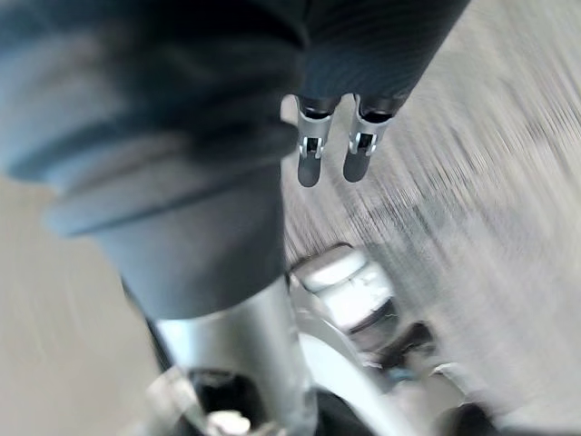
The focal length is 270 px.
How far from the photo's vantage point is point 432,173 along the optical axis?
56.9 cm

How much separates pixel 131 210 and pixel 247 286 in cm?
3.9

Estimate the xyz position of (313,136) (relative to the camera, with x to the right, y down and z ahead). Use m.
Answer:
(0.017, -0.050, 0.150)

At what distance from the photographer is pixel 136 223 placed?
68mm

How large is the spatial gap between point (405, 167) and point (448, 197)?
0.362 feet

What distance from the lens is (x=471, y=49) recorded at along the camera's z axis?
555mm

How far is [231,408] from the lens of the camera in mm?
96

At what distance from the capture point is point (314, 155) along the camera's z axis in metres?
0.16

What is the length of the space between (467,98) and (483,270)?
0.36 meters

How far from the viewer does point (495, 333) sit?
591mm

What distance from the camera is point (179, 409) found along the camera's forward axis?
0.387ft

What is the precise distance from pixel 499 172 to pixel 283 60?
2.225 ft

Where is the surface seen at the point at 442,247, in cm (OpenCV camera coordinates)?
(33.7, 4.0, 58.0)

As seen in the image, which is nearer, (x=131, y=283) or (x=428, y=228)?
(x=131, y=283)

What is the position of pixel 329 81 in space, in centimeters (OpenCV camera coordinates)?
(1.4, -4.5, 8.3)

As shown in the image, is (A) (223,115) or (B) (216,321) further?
(B) (216,321)

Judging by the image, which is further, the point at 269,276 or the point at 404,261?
the point at 404,261

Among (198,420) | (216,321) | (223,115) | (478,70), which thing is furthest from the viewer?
(478,70)

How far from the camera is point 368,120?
12.7 centimetres

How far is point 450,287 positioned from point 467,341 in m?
0.13

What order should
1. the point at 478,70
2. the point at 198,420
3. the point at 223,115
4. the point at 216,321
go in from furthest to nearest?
the point at 478,70 → the point at 198,420 → the point at 216,321 → the point at 223,115

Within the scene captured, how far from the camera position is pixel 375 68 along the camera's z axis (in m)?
0.08

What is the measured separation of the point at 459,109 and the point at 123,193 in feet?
2.23
